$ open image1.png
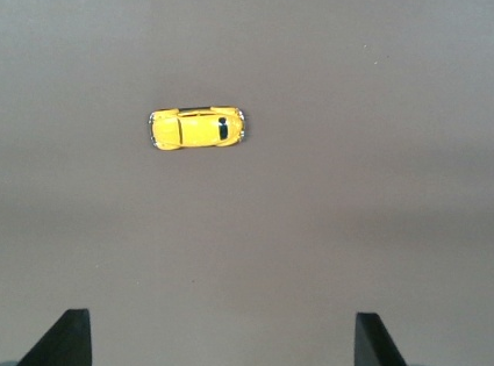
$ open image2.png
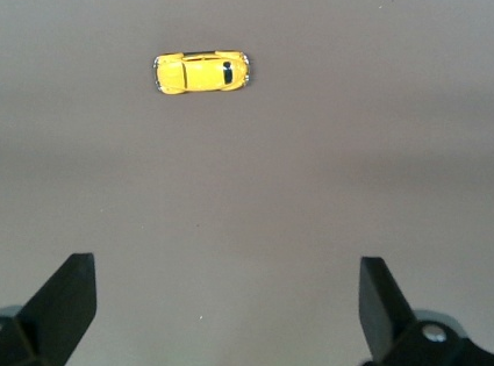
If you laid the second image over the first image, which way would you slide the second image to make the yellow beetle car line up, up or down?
Down
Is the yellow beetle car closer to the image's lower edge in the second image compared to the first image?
No
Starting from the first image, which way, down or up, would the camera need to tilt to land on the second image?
Down
